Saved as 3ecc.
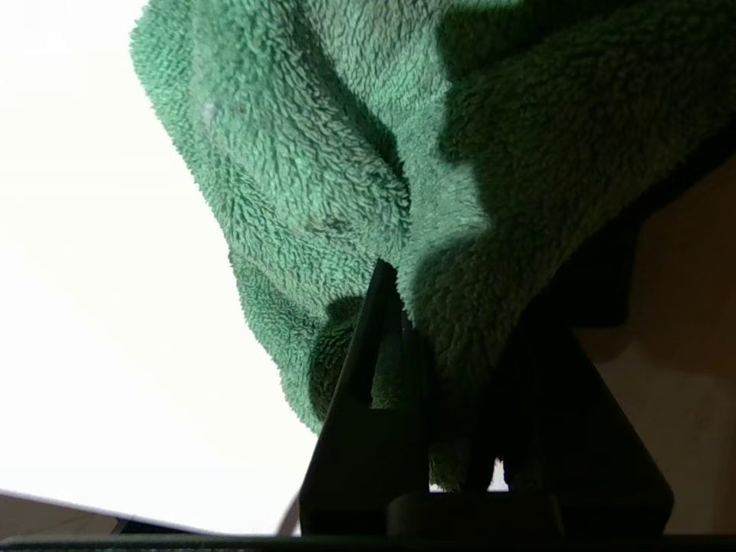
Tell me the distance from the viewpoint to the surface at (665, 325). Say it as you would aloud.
fifteen centimetres
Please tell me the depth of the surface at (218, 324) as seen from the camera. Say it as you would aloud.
eighteen centimetres
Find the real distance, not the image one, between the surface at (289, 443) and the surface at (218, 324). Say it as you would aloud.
five centimetres
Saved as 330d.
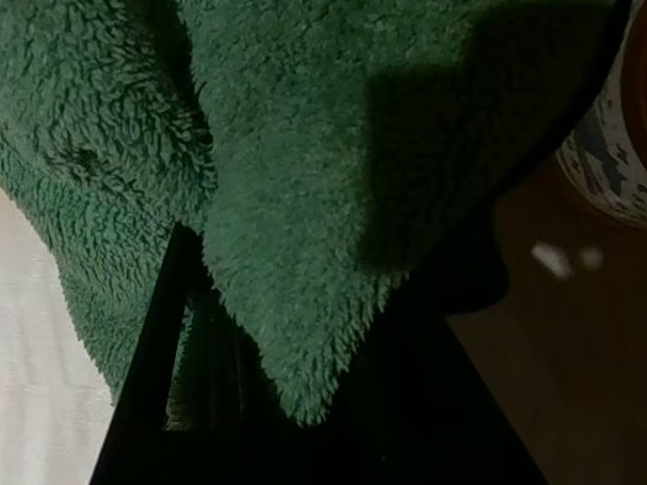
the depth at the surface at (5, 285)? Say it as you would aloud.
twenty-six centimetres
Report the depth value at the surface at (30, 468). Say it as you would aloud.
twenty-six centimetres
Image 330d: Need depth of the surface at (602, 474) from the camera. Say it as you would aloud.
twenty-five centimetres
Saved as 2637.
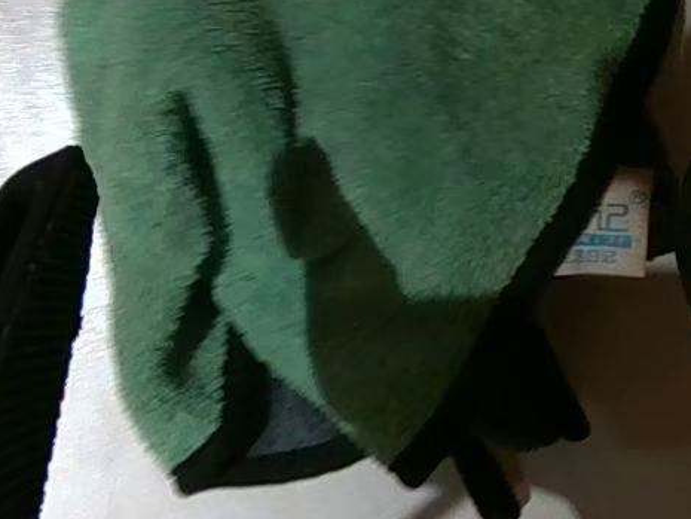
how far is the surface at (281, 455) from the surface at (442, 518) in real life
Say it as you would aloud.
five centimetres
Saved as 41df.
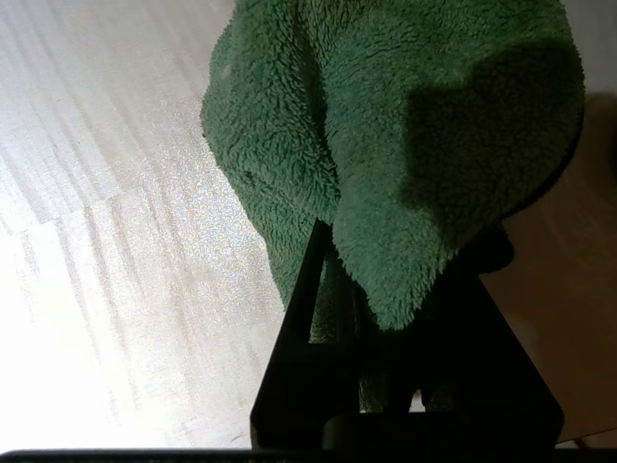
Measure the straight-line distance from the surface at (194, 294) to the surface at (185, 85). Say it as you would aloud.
eleven centimetres
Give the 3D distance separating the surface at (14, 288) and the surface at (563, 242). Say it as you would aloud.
thirty-one centimetres
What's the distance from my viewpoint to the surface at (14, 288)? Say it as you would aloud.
twenty-six centimetres
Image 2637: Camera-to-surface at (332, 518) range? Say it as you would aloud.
twenty-six centimetres
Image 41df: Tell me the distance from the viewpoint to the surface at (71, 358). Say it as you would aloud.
twenty-six centimetres
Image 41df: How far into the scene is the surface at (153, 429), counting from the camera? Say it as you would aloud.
twenty-six centimetres
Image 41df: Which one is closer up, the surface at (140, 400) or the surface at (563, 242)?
the surface at (563, 242)
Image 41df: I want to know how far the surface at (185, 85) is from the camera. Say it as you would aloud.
twenty-three centimetres
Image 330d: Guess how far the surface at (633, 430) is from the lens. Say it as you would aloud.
twenty-four centimetres
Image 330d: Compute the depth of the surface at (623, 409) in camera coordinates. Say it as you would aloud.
twenty-four centimetres
